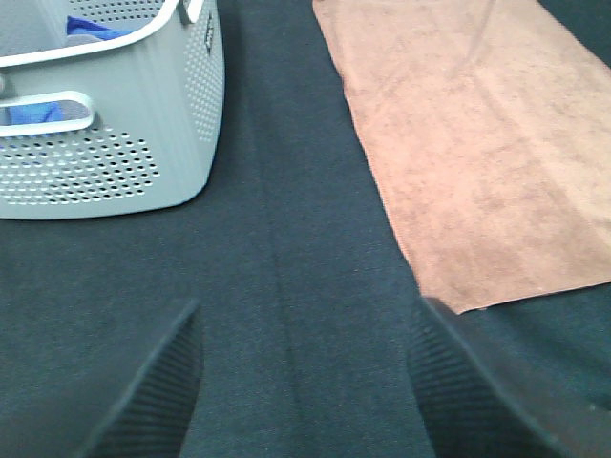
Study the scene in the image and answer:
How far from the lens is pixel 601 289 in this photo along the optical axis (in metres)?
0.390

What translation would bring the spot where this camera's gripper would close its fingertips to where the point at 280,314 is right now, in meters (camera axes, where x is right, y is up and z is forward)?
(-0.019, -0.057, 0.271)

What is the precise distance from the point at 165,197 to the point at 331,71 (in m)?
0.285

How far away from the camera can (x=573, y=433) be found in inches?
2.51

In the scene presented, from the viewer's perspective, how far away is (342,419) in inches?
13.27

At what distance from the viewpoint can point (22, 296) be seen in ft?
1.369

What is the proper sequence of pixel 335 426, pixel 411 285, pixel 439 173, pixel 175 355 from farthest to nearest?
pixel 439 173
pixel 411 285
pixel 335 426
pixel 175 355

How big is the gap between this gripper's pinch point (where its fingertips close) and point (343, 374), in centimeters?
25.7

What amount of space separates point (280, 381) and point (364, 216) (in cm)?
17.5

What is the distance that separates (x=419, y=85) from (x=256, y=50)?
9.04 inches

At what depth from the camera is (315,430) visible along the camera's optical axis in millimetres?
333

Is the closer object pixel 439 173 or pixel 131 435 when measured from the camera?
pixel 131 435

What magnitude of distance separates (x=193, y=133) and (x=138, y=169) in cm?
5.8

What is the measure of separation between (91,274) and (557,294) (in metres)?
0.402

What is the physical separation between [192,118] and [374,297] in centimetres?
22.6

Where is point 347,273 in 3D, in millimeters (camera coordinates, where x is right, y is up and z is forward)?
(38, -58, 414)

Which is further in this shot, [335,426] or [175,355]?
[335,426]

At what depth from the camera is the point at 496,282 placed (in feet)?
1.313

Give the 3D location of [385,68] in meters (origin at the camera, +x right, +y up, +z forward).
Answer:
(0.105, 0.180, 0.608)

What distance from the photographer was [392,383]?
0.351 meters

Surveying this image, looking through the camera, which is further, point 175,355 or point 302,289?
point 302,289

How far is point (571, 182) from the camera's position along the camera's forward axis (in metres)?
0.467

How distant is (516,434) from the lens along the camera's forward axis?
0.222 ft

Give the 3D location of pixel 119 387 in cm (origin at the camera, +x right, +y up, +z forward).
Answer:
(-3.0, -2.9, 7.7)

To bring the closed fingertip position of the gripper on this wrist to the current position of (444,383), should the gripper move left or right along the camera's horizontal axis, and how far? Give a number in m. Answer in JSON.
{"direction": "right", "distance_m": 0.029}

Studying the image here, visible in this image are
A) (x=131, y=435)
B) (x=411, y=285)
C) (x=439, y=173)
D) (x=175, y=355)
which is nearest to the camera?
(x=131, y=435)

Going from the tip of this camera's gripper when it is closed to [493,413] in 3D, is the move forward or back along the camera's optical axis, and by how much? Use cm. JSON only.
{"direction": "back", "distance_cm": 4.5}
